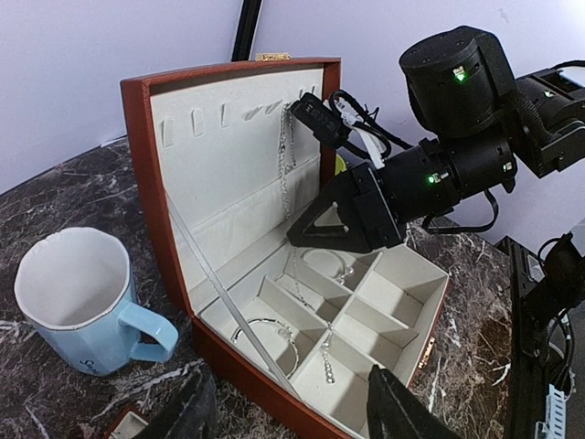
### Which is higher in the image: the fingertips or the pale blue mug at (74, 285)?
The pale blue mug at (74, 285) is higher in the image.

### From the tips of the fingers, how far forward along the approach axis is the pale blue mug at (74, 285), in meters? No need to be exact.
Something like 0.11 m.

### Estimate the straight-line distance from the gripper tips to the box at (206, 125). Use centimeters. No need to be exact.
I estimate 17 cm.

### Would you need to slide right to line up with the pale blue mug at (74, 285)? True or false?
false

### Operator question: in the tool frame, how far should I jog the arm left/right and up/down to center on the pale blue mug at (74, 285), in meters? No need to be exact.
Move the gripper 0.17 m to the left and 0.05 m down.

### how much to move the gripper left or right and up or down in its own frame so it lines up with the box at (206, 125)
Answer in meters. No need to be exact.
The alignment correction needed for the box at (206, 125) in the gripper's own frame is 0.06 m to the left and 0.06 m up.

